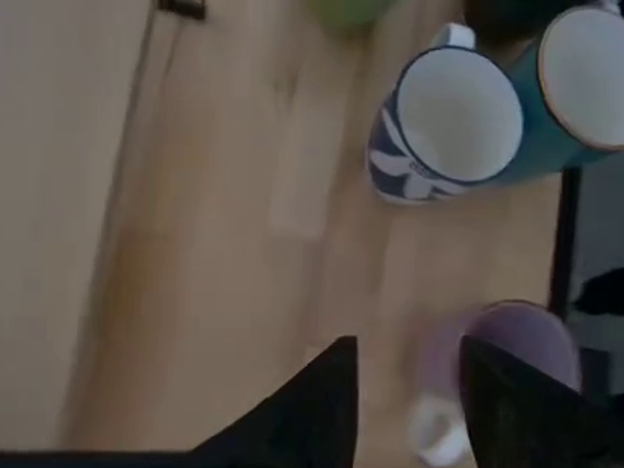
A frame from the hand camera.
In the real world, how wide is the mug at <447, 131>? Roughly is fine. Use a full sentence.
The span of the mug at <447, 131> from edge to edge is 8 cm.

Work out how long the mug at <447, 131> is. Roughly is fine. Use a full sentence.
The physical length of the mug at <447, 131> comes to roughly 11 cm.

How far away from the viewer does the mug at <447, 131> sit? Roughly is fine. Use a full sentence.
The mug at <447, 131> appears at a camera distance of 29 cm.

